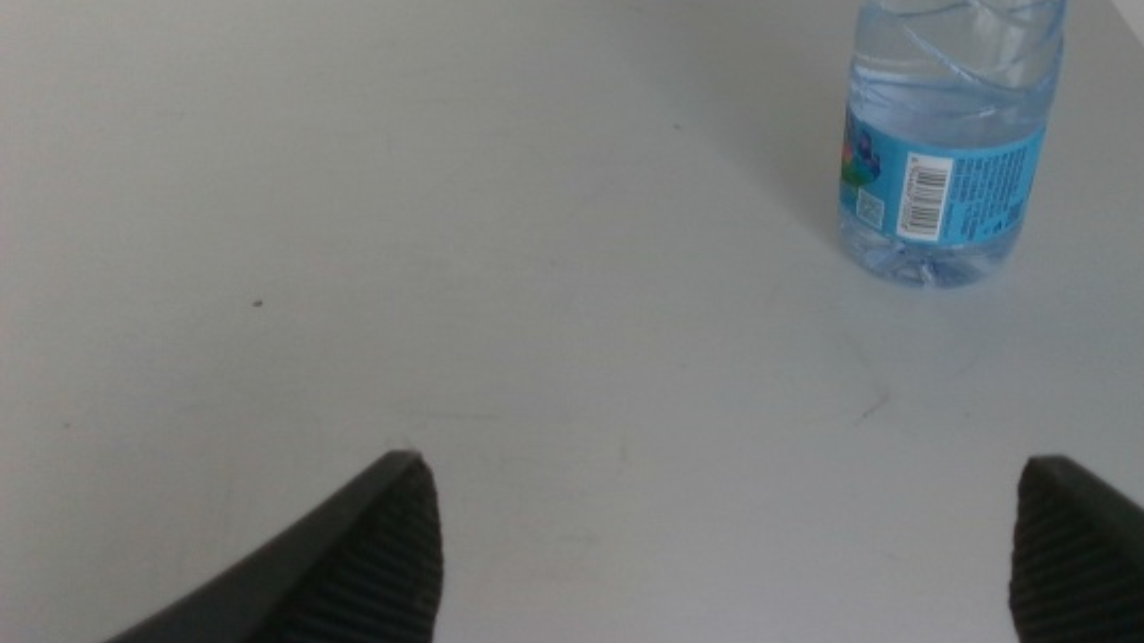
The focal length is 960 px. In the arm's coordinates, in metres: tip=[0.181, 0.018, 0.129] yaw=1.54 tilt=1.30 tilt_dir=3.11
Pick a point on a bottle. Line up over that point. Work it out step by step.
Bottle: pixel (953, 73)
Spot straight below the gripper: below the image
Offset right in the image ≈ 0.075 m
Offset up in the image ≈ 0.193 m
Image right, in the arm's axes = (cos(yaw), sin(yaw)) = (cos(1.54), sin(1.54)) = (0.031, 1.000)
Image up, in the arm's axes = (-sin(yaw), cos(yaw)) = (-1.000, 0.031)
Move = offset right · image right + offset up · image up = 0.075 · (0.031, 1.000) + 0.193 · (-1.000, 0.031) = (-0.191, 0.081) m
New position = tip + move = (0.181, 0.018) + (-0.191, 0.081) = (-0.010, 0.099) m
Length of the move = √((-0.191)² + 0.081²) = 0.207 m
Already lined up (within 0.02 m)? 0.207 ≥ 0.02, so no
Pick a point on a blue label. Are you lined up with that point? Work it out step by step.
Blue label: pixel (940, 196)
Spot straight below the gripper: below the image
Offset right in the image ≈ 0.076 m
Offset up in the image ≈ 0.187 m
Image right, in the arm's axes = (cos(yaw), sin(yaw)) = (cos(1.54), sin(1.54)) = (0.031, 1.000)
Image up, in the arm's axes = (-sin(yaw), cos(yaw)) = (-1.000, 0.031)
Move = offset right · image right + offset up · image up = 0.076 · (0.031, 1.000) + 0.187 · (-1.000, 0.031) = (-0.185, 0.082) m
New position = tip + move = (0.181, 0.018) + (-0.185, 0.082) = (-0.004, 0.100) m
Length of the move = √((-0.185)² + 0.082²) = 0.202 m
Lined up (within 0.02 m)? 0.202 ≥ 0.02, so no
